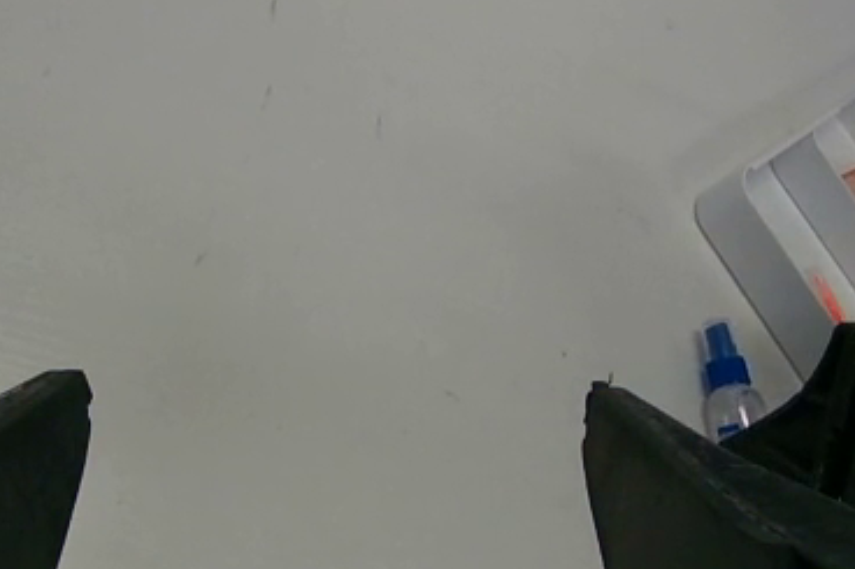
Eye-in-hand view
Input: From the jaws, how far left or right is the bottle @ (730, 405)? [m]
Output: right: 0.209
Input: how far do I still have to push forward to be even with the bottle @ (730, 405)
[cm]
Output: 19.8
